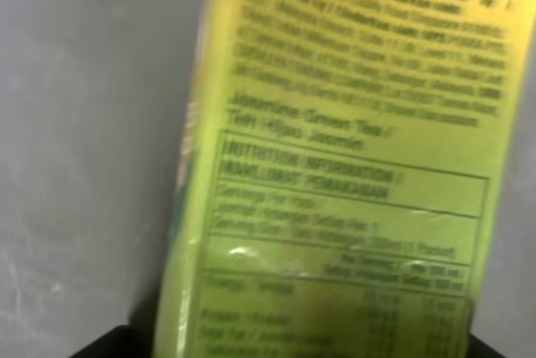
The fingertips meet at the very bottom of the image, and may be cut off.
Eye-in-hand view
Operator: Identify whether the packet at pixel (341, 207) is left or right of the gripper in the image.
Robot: I'd say right.
